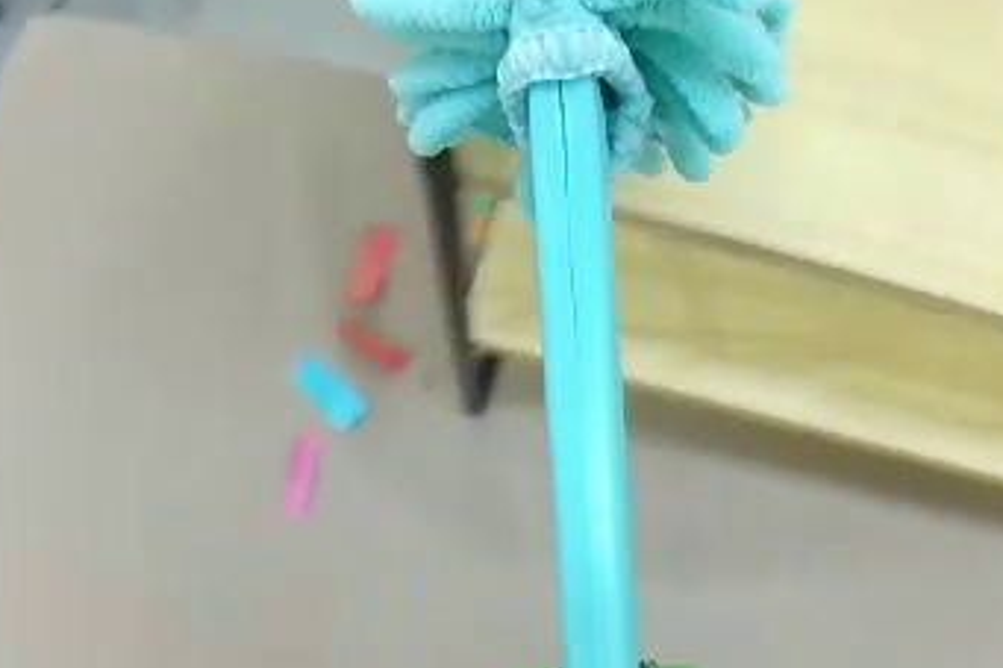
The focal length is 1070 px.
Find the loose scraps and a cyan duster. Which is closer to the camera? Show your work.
Loose scraps: pixel (333, 378), depth: about 63.5 cm
Cyan duster: pixel (580, 378), depth: about 12.7 cm
Comparison: 12.7 < 63.5
Closer: cyan duster
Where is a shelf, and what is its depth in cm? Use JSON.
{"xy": [995, 142], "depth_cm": 30.2}
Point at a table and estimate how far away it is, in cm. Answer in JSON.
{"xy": [107, 587], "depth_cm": 60.8}
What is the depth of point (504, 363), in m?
0.639
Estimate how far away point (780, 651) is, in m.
0.609
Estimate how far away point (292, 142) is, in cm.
66.7
